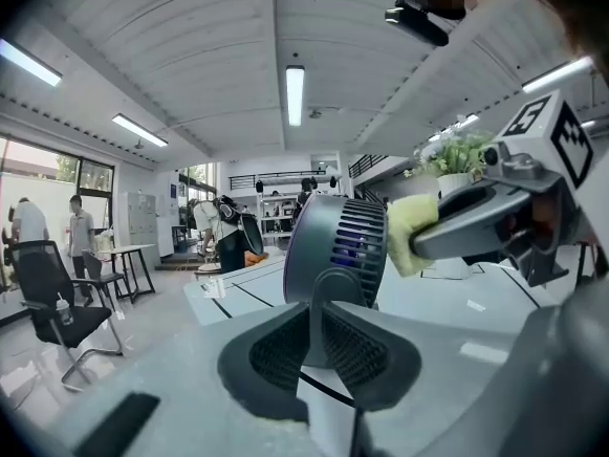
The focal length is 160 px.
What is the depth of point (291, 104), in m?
1.834
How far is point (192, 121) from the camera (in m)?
2.105
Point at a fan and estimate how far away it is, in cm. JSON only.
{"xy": [336, 249], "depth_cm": 13.1}
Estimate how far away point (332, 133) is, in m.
3.394
